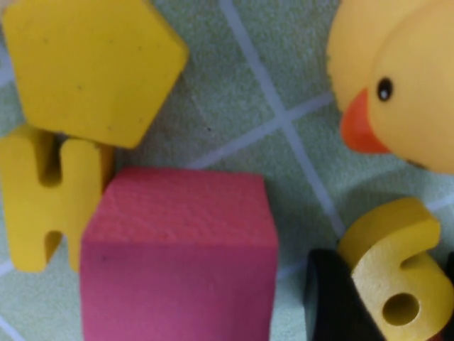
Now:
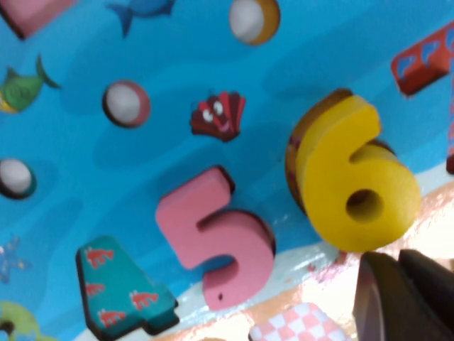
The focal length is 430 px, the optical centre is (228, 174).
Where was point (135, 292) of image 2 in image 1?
out of view
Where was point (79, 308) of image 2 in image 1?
out of view
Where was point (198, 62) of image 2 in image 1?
out of view
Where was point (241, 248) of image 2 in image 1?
out of view
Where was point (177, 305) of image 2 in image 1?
out of view
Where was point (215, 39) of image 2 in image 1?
out of view
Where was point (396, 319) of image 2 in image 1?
on the gripper
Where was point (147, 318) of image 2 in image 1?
out of view
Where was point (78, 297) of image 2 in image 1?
out of view
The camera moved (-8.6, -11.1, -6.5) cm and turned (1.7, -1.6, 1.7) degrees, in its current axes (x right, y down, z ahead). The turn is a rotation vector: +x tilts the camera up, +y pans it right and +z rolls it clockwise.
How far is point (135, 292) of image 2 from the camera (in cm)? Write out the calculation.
In image 1: out of view, so can't triangulate
Estimated depth ≈ 13.5 cm
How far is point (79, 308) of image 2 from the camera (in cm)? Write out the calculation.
In image 1: out of view, so can't triangulate
Estimated depth ≈ 13.6 cm
